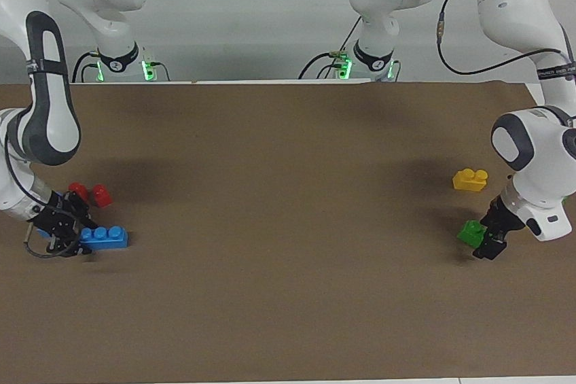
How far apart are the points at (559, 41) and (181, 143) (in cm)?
84.0
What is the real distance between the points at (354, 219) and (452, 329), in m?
0.298
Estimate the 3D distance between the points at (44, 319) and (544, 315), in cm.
102.8
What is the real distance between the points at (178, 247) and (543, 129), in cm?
74.8
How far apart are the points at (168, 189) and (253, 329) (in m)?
0.392
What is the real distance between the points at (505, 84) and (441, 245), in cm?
61.6
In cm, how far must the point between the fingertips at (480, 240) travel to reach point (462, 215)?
7.2
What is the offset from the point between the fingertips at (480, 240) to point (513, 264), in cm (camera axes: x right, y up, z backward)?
6.1, -5.0, 2.4
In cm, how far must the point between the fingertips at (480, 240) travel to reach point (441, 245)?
9.0
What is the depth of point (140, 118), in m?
1.163
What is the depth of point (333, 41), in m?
1.898
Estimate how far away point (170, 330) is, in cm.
83.7
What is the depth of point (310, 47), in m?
1.942
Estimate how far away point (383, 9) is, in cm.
114.1
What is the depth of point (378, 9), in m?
1.140
